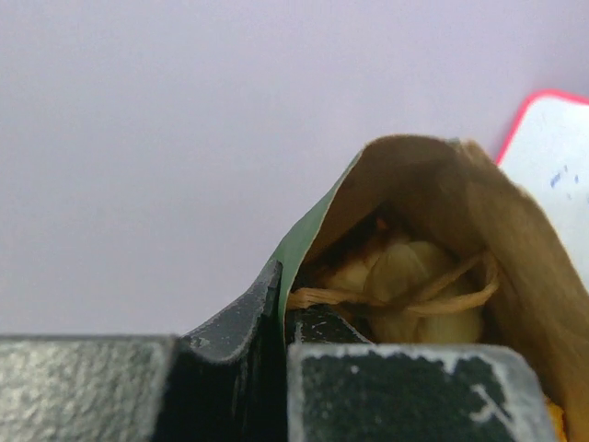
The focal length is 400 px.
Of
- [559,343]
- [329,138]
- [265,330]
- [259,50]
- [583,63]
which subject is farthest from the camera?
[583,63]

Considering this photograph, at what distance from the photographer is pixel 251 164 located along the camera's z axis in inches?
14.79

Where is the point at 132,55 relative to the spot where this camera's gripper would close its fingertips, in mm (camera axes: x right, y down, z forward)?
(-115, -139, 143)

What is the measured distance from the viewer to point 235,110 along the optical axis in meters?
0.339

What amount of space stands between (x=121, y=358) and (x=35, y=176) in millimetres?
351

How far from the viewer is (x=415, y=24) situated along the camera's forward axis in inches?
13.50

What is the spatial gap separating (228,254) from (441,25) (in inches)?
11.94

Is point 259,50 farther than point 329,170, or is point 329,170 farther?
point 329,170

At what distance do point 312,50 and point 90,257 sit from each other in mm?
279

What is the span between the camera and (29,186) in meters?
0.325

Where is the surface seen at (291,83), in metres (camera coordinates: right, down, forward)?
(-0.003, -0.118, 0.340)

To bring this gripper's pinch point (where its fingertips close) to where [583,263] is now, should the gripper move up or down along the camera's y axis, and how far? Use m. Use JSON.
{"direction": "down", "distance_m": 0.029}

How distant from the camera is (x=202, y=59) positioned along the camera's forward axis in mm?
308

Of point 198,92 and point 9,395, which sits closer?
point 9,395

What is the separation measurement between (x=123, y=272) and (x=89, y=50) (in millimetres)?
212

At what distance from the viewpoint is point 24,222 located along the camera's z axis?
34.2 cm

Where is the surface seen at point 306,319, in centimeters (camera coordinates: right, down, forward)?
(0.3, 2.3, 9.2)

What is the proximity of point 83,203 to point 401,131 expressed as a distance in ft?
1.013

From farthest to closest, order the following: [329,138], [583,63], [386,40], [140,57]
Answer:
[583,63]
[329,138]
[386,40]
[140,57]

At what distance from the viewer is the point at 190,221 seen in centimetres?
39.2

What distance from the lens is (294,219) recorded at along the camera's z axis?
1.414ft

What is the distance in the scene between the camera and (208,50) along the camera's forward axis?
0.305 m

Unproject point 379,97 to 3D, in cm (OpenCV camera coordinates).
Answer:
(8.1, -11.7, 37.5)

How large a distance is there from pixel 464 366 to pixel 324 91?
346 mm

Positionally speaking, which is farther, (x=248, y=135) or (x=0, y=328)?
(x=0, y=328)

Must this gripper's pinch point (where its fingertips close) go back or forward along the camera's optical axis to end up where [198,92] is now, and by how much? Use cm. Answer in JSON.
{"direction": "forward", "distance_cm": 17.3}

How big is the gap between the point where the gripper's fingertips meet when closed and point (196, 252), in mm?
285
